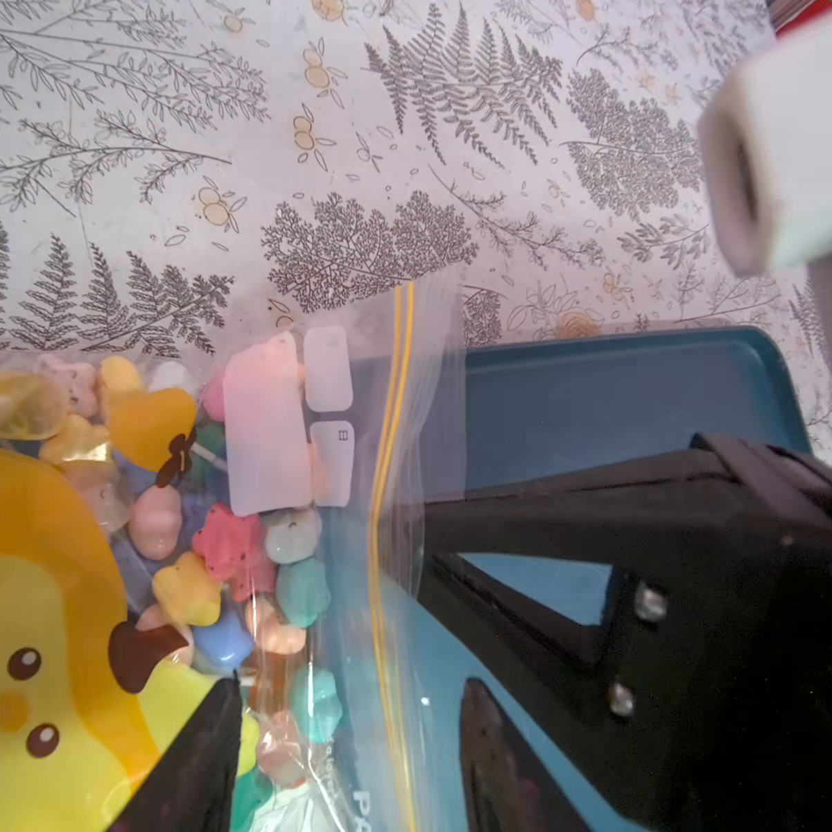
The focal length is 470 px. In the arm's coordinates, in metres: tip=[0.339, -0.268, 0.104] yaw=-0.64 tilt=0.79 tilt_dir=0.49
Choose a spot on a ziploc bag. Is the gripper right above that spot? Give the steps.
Ziploc bag: at (49, 591)
Going straight down, the gripper lands at: (260, 628)
Gap right in the picture ≈ -0.065 m
Gap up in the picture ≈ 0.018 m
Picture right, in the arm's axes = (cos(yaw), sin(yaw)) = (cos(-0.64), sin(-0.64)) = (0.802, -0.597)
Picture up, in the arm's axes = (-sin(yaw), cos(yaw)) = (0.597, 0.802)
Move = gap right × picture right + gap up × picture up = -0.065 × (0.802, -0.597) + 0.018 × (0.597, 0.802) = (-0.041, 0.053) m
Goal = tip + move = (0.339, -0.268) + (-0.041, 0.053) = (0.298, -0.215) m
Distance to move = √((-0.041)² + 0.053²) = 0.067 m
Lined up (within 0.02 m)? 0.067 ≥ 0.02, so no
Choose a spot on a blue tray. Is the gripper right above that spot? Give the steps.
Blue tray: at (572, 405)
Going straight down, the gripper lands at: (260, 628)
Gap right in the picture ≈ 0.167 m
Gap up in the picture ≈ 0.098 m
Picture right, in the arm's axes = (cos(yaw), sin(yaw)) = (cos(-0.64), sin(-0.64)) = (0.802, -0.597)
Picture up, in the arm's axes = (-sin(yaw), cos(yaw)) = (0.597, 0.802)
Move = gap right × picture right + gap up × picture up = 0.167 × (0.802, -0.597) + 0.098 × (0.597, 0.802) = (0.192, -0.021) m
Goal = tip + move = (0.339, -0.268) + (0.192, -0.021) = (0.531, -0.289) m
Distance to move = √(0.192² + (-0.021)²) = 0.193 m
Lined up (within 0.02 m)? 0.193 ≥ 0.02, so no
